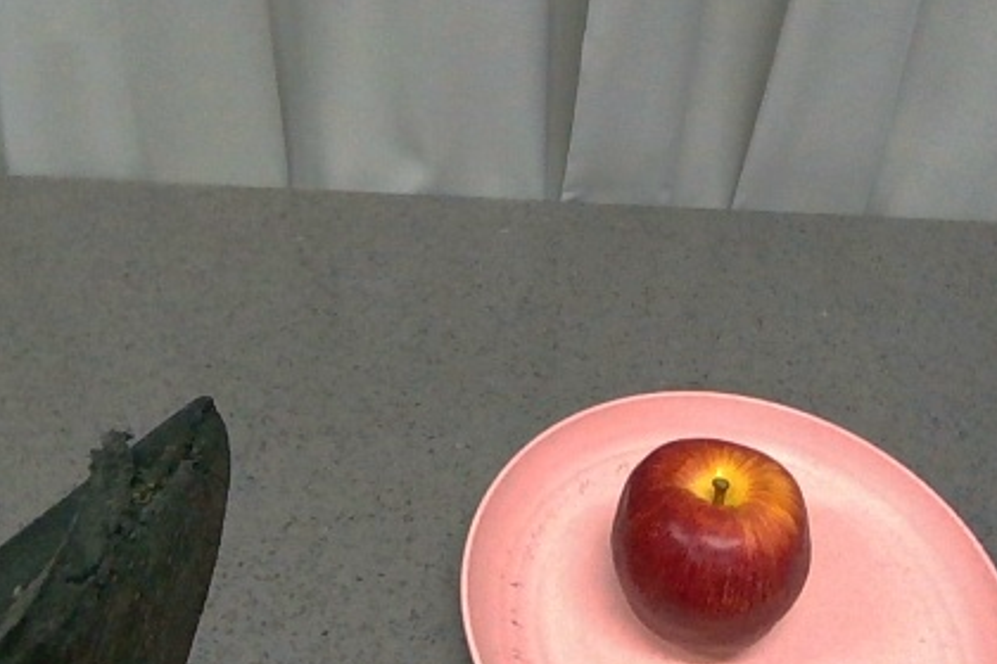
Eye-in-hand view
If a hand at the photo's centre retreats from the apple, does it go right or left? Left
Assuming x increases rightward, does the apple have a larger x-coordinate than the image's centre pixel? Yes
